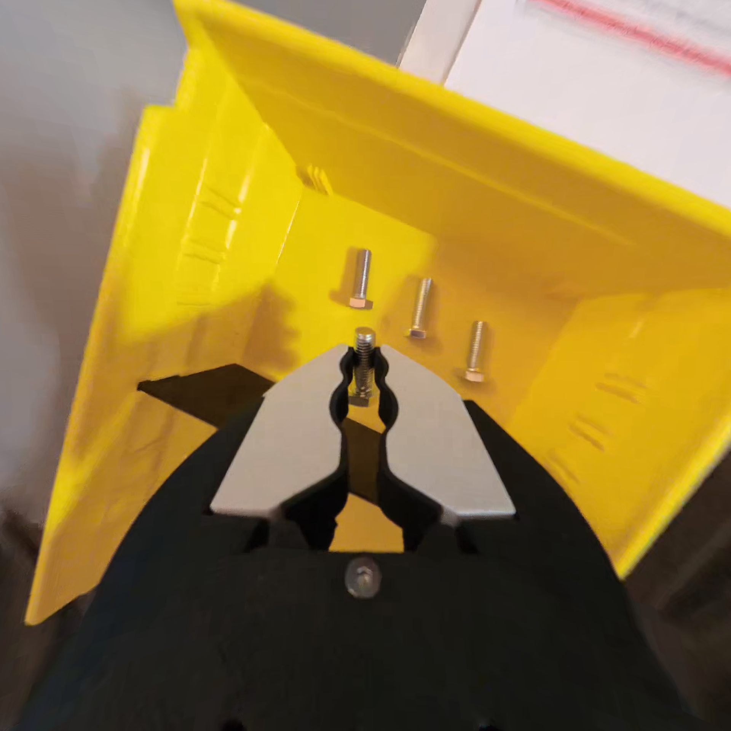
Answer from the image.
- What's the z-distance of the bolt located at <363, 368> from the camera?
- 13.4 centimetres.
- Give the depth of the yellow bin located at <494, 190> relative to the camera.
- 11.8 centimetres.
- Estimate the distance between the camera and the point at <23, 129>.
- 21.6 centimetres.
